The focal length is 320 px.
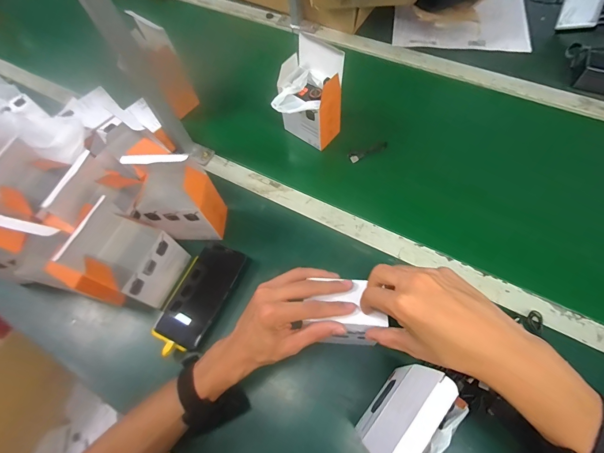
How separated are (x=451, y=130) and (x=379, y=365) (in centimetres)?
40.7

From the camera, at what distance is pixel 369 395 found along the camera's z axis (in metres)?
0.432

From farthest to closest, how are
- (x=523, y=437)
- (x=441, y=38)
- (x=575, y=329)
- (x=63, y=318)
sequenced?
1. (x=441, y=38)
2. (x=63, y=318)
3. (x=575, y=329)
4. (x=523, y=437)

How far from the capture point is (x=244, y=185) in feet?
1.992

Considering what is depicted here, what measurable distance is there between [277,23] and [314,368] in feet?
2.549

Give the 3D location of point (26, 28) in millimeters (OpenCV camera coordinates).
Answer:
(-959, -689, 1122)

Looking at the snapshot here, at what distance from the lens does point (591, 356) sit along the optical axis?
1.434 ft

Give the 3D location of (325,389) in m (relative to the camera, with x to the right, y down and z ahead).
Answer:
(0.033, 0.225, 0.446)

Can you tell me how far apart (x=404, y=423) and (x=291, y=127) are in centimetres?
51.1

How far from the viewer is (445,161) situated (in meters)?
0.570

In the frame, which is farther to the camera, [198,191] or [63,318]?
[63,318]

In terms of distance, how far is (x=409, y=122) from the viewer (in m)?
0.601

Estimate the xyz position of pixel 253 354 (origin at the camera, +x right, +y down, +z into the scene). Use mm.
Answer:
(-55, 144, 363)

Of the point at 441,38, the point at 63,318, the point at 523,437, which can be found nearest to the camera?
the point at 523,437

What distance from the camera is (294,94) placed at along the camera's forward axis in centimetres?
56.0

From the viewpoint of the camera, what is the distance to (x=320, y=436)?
42.1cm

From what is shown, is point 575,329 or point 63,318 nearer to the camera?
point 575,329

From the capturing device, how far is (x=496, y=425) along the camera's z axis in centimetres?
40.8

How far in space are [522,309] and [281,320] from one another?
36.0cm

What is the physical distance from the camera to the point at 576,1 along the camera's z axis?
0.656 m

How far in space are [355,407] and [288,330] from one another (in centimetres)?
16.8

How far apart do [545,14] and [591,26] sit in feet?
0.331
